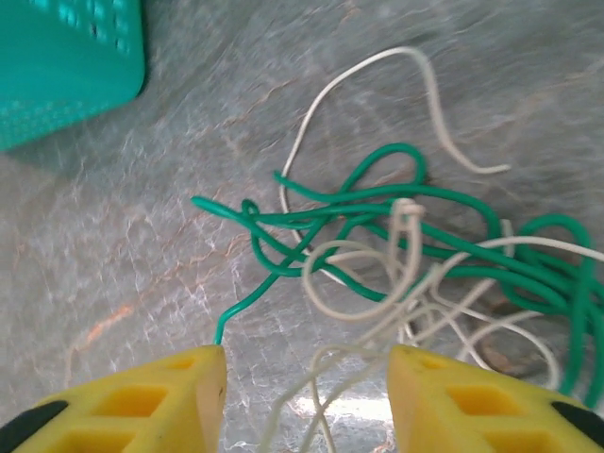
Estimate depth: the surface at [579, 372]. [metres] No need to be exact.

roughly 0.11 m

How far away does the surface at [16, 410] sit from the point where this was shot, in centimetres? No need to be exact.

roughly 28 cm

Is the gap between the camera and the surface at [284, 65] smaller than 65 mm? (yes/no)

no

